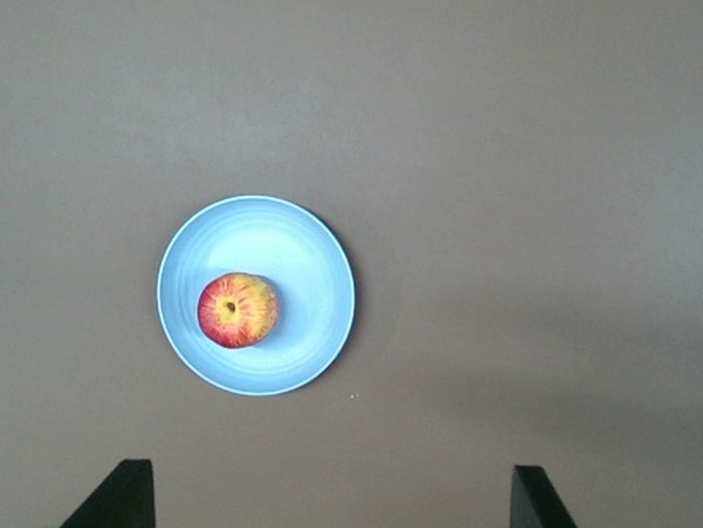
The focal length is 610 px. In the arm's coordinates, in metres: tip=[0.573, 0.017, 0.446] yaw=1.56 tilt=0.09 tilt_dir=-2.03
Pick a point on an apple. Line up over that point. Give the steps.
Apple: pixel (237, 312)
Spot straight below the gripper: (396, 310)
Error right in the image ≈ -0.144 m
Error up in the image ≈ 0.006 m
Image right, in the arm's axes = (cos(yaw), sin(yaw)) = (cos(1.56), sin(1.56)) = (0.011, 1.000)
Image up, in the arm's axes = (-sin(yaw), cos(yaw)) = (-1.000, 0.011)
Move = error right · image right + error up · image up = -0.144 · (0.011, 1.000) + 0.006 · (-1.000, 0.011) = (-0.008, -0.144) m
New position = tip + move = (0.573, 0.017) + (-0.008, -0.144) = (0.565, -0.127) m
Distance to move = √((-0.008)² + (-0.144)²) = 0.144 m
Already lined up (within 0.02 m)? 0.144 ≥ 0.02, so no
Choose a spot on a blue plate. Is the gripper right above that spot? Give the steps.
Blue plate: pixel (312, 290)
Spot straight below the gripper: (396, 310)
Error right in the image ≈ -0.083 m
Error up in the image ≈ 0.021 m
Image right, in the arm's axes = (cos(yaw), sin(yaw)) = (cos(1.56), sin(1.56)) = (0.011, 1.000)
Image up, in the arm's axes = (-sin(yaw), cos(yaw)) = (-1.000, 0.011)
Move = error right · image right + error up · image up = -0.083 · (0.011, 1.000) + 0.021 · (-1.000, 0.011) = (-0.022, -0.083) m
New position = tip + move = (0.573, 0.017) + (-0.022, -0.083) = (0.551, -0.066) m
Distance to move = √((-0.022)² + (-0.083)²) = 0.086 m
Lined up (within 0.02 m)? 0.086 ≥ 0.02, so no
